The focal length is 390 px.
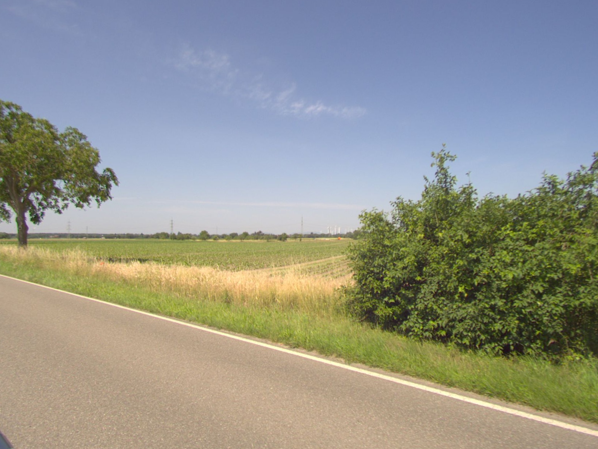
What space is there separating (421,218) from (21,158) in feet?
87.5

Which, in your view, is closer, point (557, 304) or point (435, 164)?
point (557, 304)

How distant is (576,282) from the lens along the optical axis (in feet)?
16.0

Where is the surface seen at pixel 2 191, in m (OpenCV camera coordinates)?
(-20.55, -2.24, 25.87)

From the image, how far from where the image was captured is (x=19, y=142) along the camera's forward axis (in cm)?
2188

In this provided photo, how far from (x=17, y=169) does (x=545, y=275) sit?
2885 centimetres

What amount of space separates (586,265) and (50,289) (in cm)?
1270

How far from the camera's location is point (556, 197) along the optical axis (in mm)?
5170

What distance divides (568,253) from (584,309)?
0.65 m

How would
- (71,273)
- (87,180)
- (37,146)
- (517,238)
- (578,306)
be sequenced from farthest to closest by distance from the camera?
1. (87,180)
2. (37,146)
3. (71,273)
4. (517,238)
5. (578,306)

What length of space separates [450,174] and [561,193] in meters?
1.65

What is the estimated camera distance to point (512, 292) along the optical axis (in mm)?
5061

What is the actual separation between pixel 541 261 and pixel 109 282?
12246 millimetres

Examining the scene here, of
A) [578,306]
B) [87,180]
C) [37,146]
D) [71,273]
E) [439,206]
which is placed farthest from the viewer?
[87,180]

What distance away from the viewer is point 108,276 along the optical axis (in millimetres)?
13077

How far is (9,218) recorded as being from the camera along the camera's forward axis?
29.3 meters

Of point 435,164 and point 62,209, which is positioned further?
point 62,209

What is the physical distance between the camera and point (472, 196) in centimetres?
555

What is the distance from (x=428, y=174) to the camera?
629cm

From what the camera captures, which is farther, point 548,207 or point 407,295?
point 407,295

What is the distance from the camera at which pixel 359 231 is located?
726 cm

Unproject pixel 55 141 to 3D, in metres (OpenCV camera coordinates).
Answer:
(-15.16, -5.00, 23.39)

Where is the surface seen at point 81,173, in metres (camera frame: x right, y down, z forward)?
(-17.72, -4.00, 30.65)
